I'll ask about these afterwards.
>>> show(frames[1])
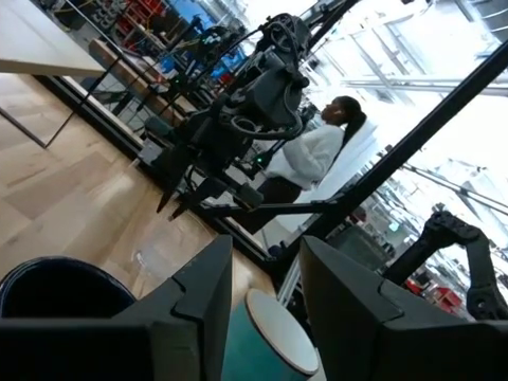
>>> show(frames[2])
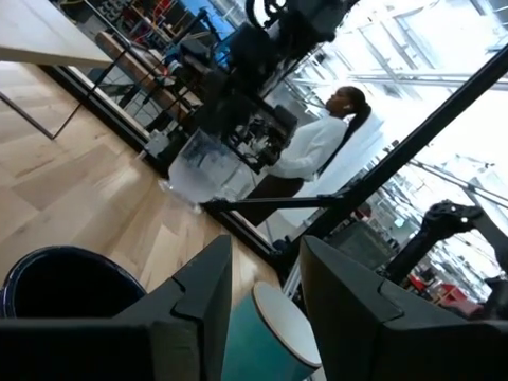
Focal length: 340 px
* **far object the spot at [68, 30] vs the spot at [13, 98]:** The spot at [13, 98]
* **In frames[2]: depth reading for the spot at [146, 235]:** 0.49 m
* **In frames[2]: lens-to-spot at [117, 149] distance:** 0.66 m
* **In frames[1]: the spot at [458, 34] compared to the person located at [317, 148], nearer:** The person located at [317, 148]
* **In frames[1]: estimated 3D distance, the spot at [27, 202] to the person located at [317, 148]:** 2.01 m
